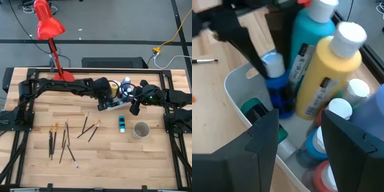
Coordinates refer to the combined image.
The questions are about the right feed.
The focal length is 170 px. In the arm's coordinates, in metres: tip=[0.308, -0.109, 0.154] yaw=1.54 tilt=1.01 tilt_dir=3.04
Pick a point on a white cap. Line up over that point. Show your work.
White cap: pixel (274, 65)
Going straight down, the gripper lands at: (284, 171)
Offset right in the picture ≈ -0.019 m
Offset up in the picture ≈ 0.111 m
Picture right, in the arm's axes = (cos(yaw), sin(yaw)) = (cos(1.54), sin(1.54)) = (0.031, 1.000)
Picture up, in the arm's axes = (-sin(yaw), cos(yaw)) = (-1.000, 0.031)
Move = offset right × picture right + offset up × picture up = -0.019 × (0.031, 1.000) + 0.111 × (-1.000, 0.031) = (-0.112, -0.016) m
Target = tip + move = (0.308, -0.109) + (-0.112, -0.016) = (0.196, -0.125) m
Distance to move = √((-0.112)² + (-0.016)²) = 0.113 m
Lined up before moving (within 0.02 m)? 0.113 ≥ 0.02, so no
